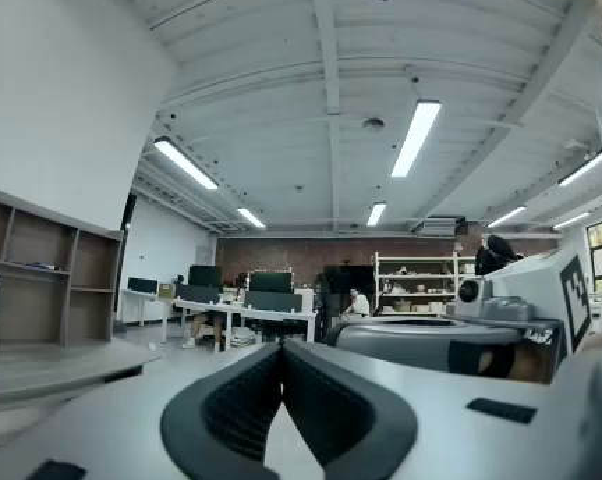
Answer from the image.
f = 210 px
i need the depth for the surface at (237, 173)
345 centimeters from the camera.
Give me the direct distance from the surface at (323, 274) to the surface at (112, 283).
About 462 centimeters, straight-line.
Estimate depth: the surface at (411, 309).
I'd say 467 centimeters.
Can you tell me whether the surface at (197, 238) or the surface at (99, 199) is closer to the camera?
Should be the surface at (99, 199).
How far away does the surface at (323, 274) sit from the point where this was shot?
I'd estimate 516 centimeters.
Judge whether the surface at (112, 283) lies more than 40 centimeters away from the camera.
Yes
Tell me the distance from the viewpoint to the surface at (195, 347).
About 289 centimeters from the camera.
Work out how far the surface at (237, 173) is from the surface at (411, 309).
About 488 centimeters, straight-line.
